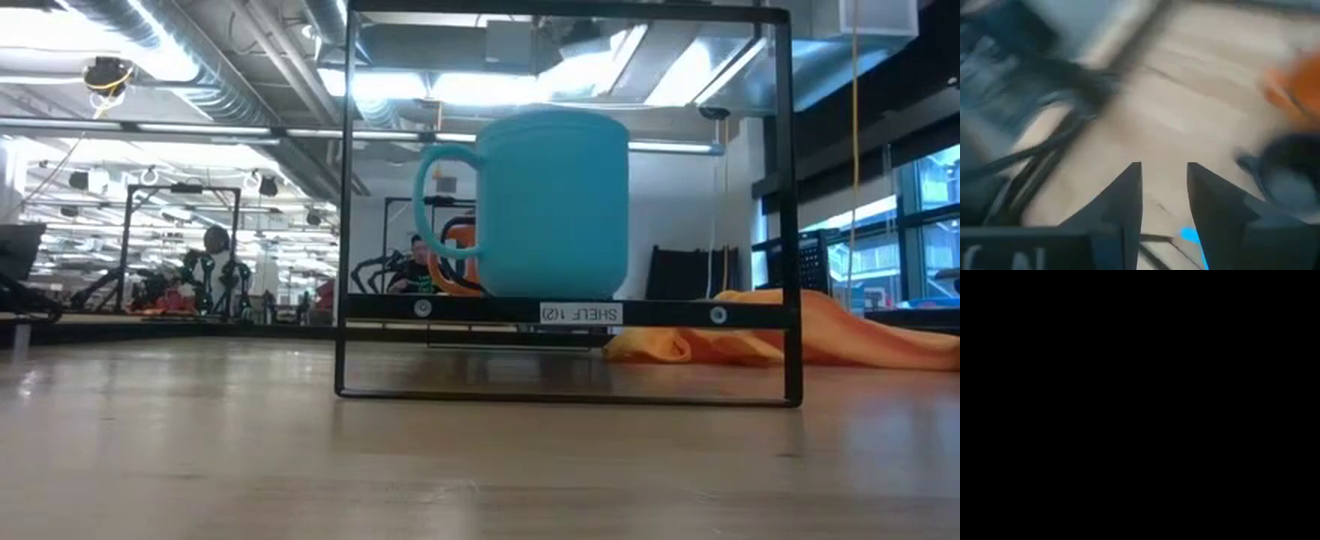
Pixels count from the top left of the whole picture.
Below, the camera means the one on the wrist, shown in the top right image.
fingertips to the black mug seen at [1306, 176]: 11 in
